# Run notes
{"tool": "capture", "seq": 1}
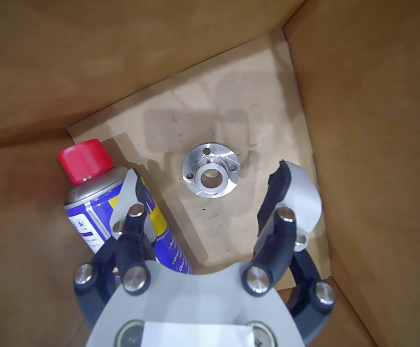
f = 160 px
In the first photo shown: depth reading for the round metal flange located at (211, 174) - 0.16 metres
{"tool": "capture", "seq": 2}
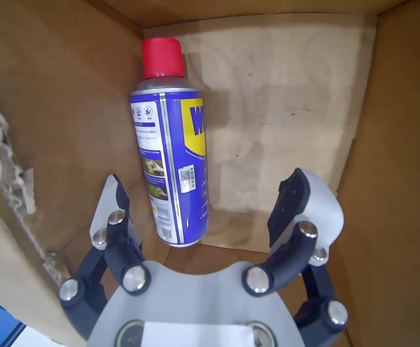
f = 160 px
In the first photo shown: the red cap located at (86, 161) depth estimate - 0.11 metres
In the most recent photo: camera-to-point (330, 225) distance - 0.08 metres
